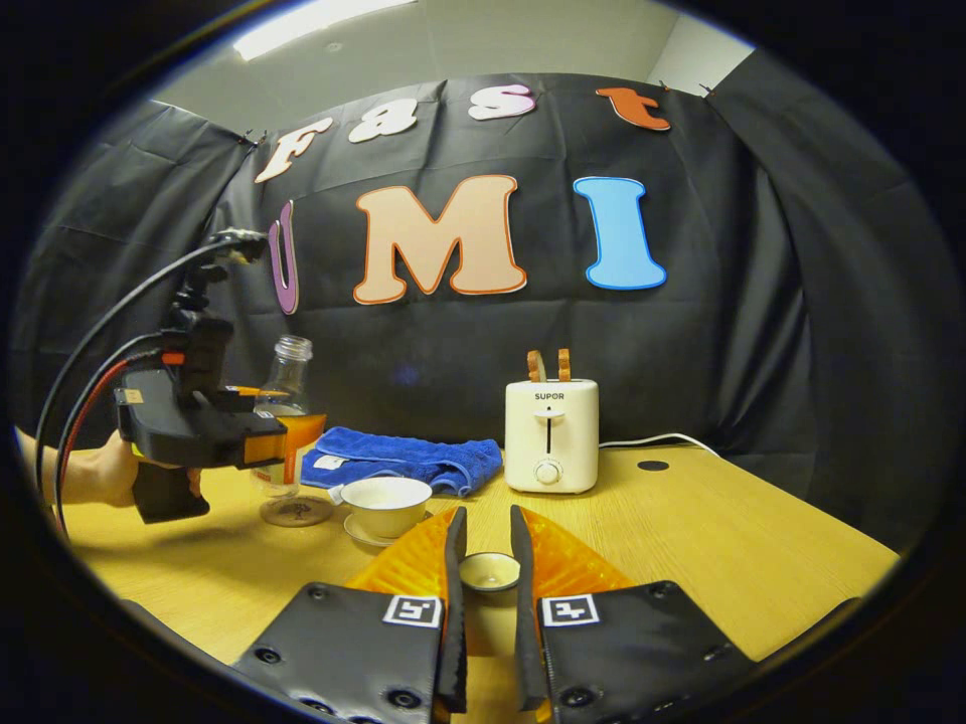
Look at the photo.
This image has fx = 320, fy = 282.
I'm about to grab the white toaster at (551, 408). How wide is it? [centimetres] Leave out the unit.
12.6

